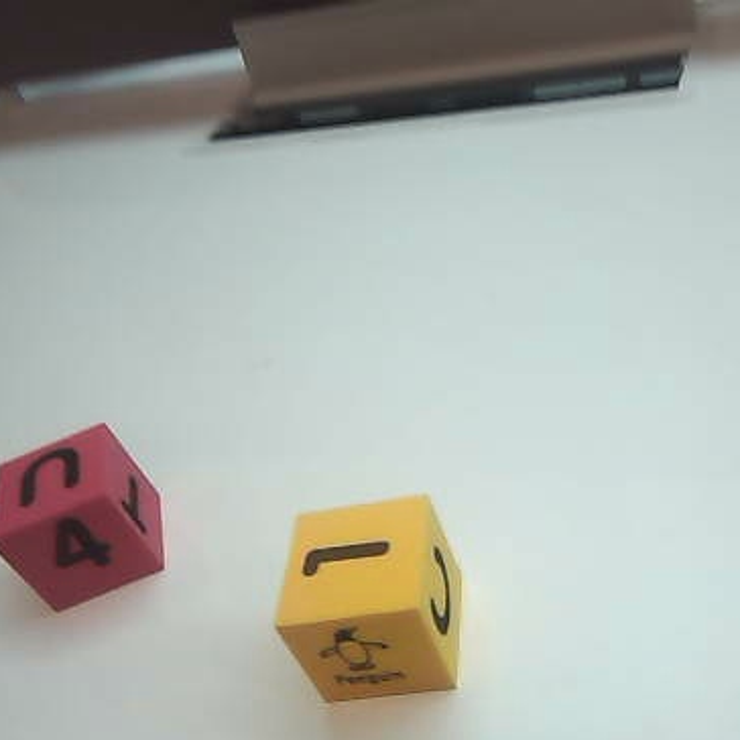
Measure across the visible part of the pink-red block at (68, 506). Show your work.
Physical size ≈ 7.0 cm
Edges: (43, 445), (105, 593)
Size in the image = sqrt((105 - 43)^2 + (593 - 445)^2) = 160 px
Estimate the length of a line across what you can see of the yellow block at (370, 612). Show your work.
Physical size ≈ 6.9 cm
Edges: (360, 504), (378, 696)
Size in the image = sqrt((378 - 360)^2 + (696 - 504)^2) = 193 px
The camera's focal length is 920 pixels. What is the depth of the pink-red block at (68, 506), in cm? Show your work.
Depth = focal length * physical size / size in the image = 920 * 7.0 / 160 = 40.2 cm
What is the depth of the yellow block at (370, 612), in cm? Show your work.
Depth = focal length * physical size / size in the image = 920 * 6.9 / 193 = 32.9 cm
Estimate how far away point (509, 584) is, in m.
0.355
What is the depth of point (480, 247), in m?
0.528
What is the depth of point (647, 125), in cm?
57.4
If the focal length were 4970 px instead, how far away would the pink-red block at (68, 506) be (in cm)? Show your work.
Depth = focal length * physical size / size in the image = 4970 * 7.0 / 160 = 217.4 cm
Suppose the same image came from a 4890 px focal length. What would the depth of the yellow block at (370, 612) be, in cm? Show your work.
Depth = focal length * physical size / size in the image = 4890 * 6.9 / 193 = 174.8 cm
